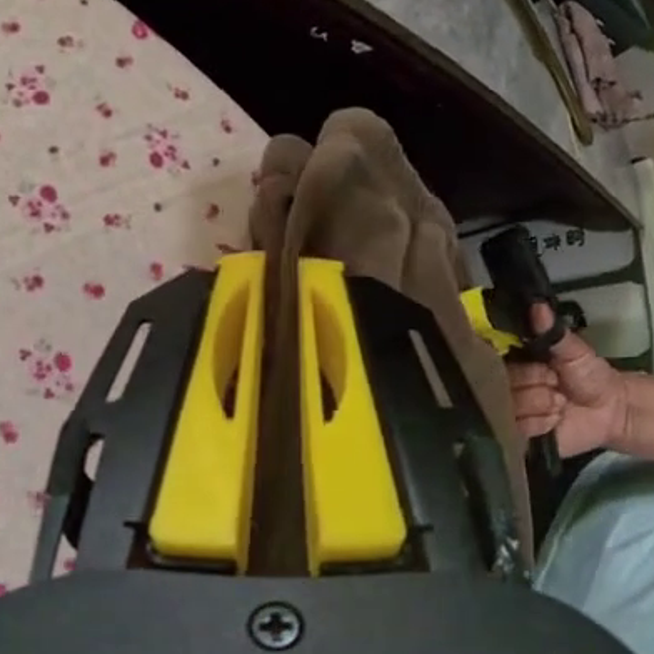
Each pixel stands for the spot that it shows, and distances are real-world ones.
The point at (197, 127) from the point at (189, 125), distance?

It comes to 0.4 centimeters.

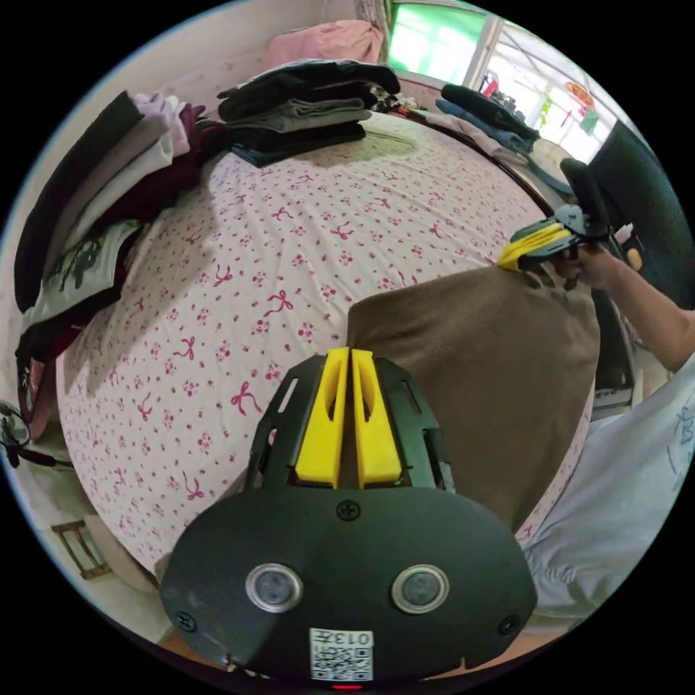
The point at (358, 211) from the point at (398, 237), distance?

It comes to 6.6 centimeters.

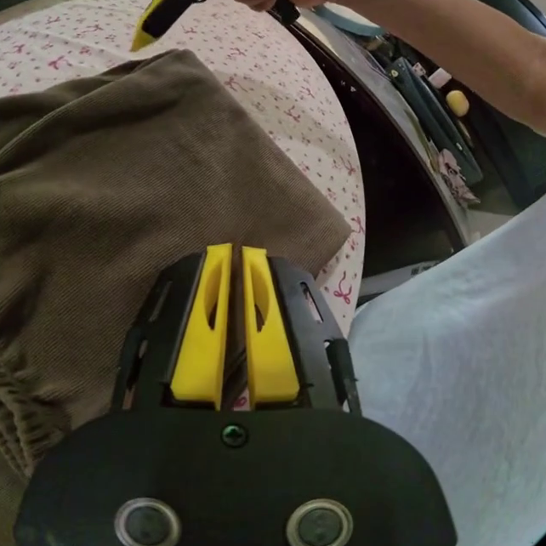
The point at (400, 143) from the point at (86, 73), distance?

It comes to 59.6 centimeters.

